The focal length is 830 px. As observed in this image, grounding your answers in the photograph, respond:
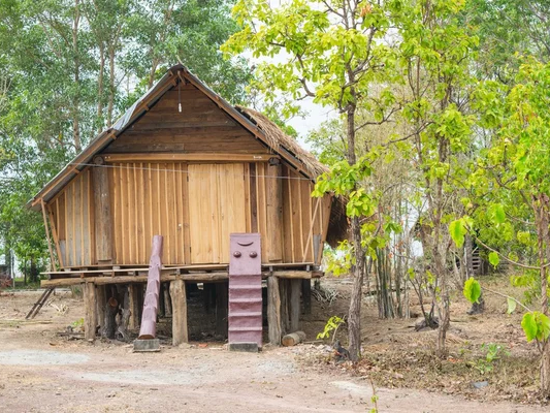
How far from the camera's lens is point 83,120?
2727 cm

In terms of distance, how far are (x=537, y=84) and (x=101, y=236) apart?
917cm

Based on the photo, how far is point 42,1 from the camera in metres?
26.0

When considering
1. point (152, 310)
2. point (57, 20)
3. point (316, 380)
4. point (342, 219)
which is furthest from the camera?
point (57, 20)

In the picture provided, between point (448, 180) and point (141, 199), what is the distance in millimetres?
6416

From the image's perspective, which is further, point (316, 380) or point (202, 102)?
point (202, 102)

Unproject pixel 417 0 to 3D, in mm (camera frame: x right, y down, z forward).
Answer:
(2196, -3175, 12782)

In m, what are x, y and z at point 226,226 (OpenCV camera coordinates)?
(-0.96, 0.40, 16.44)

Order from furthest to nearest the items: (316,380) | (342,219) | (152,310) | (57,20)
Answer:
(57,20), (342,219), (152,310), (316,380)

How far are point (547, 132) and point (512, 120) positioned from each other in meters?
2.14

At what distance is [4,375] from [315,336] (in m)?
7.95

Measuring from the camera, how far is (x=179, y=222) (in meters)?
16.5

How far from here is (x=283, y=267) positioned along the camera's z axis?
16.5m

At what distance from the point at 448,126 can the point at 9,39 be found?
1856 cm

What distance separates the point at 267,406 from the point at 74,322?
34.7 feet

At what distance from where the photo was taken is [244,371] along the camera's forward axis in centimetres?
1223

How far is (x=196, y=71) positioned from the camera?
25586 millimetres

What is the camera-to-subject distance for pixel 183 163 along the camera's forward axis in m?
16.6

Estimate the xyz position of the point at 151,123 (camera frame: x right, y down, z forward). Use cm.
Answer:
(-247, -166, 1657)

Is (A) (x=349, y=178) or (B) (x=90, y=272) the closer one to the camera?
(A) (x=349, y=178)

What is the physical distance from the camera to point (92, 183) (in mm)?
16652

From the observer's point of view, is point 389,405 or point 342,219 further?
point 342,219

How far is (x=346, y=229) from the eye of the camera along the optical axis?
66.3 ft
